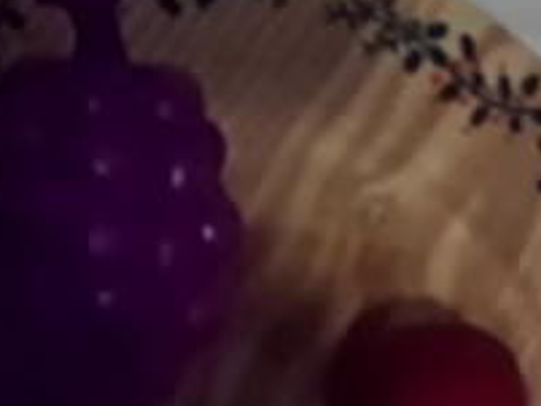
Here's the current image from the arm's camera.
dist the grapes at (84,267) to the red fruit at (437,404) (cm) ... 9.6
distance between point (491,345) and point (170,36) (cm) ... 11.6
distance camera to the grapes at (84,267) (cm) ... 22.0
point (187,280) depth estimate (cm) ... 22.9
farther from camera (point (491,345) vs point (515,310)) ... point (515,310)
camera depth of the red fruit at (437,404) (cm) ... 25.5
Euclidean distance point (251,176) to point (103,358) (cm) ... 8.0
